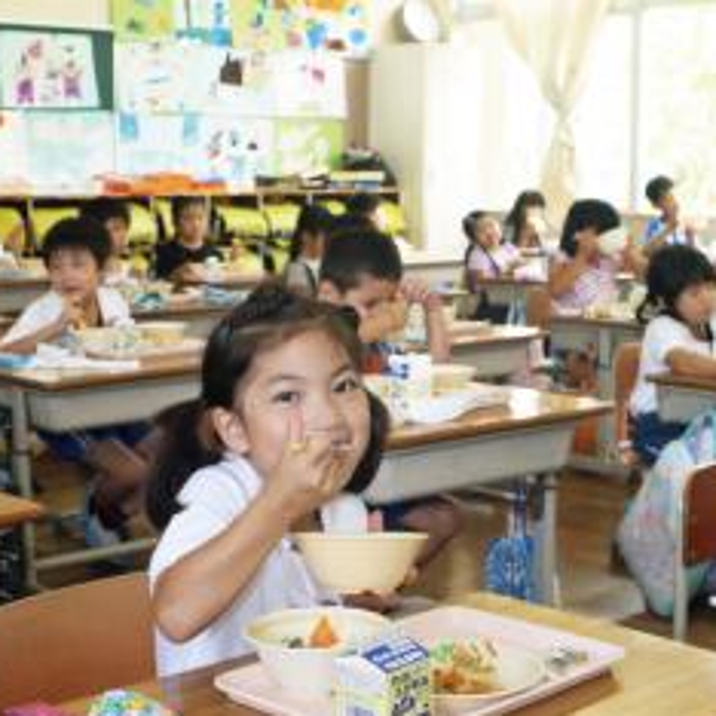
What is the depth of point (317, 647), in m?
1.663
